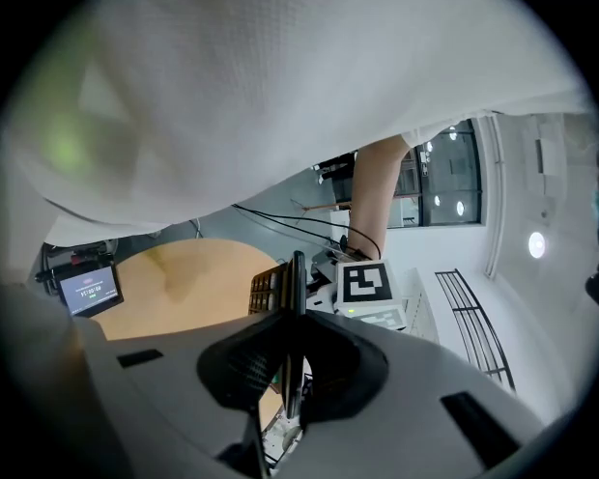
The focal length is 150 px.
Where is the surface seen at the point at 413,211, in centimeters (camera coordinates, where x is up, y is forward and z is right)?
(77.0, 335.7, 309.6)

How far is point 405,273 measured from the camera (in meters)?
3.629

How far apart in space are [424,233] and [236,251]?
4432 millimetres

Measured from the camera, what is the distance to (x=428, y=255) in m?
3.196

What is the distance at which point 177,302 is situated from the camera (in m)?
0.286

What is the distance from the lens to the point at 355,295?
14.7 centimetres

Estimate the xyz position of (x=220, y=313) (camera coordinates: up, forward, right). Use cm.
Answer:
(-23.2, 39.5, -24.5)

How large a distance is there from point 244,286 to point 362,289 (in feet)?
1.446

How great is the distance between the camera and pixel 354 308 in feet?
0.453

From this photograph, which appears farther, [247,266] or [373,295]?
[247,266]

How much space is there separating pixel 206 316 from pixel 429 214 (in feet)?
15.434

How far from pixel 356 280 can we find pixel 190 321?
427mm

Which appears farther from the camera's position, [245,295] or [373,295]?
[245,295]

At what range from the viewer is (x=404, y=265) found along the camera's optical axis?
3600 millimetres

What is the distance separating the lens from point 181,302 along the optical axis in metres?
0.294

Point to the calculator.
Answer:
[274, 288]

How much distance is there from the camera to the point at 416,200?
10.572 feet
